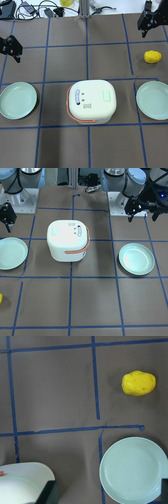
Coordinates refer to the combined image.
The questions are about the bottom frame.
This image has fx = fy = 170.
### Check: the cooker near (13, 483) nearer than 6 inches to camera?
no

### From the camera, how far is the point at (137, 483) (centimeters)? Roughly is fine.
49 centimeters

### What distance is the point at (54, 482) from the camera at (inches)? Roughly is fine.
6 inches

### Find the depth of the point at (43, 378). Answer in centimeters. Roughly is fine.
50 centimeters

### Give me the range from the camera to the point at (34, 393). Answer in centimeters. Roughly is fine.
50 centimeters

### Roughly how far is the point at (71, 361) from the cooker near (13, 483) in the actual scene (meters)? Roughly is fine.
0.34 meters

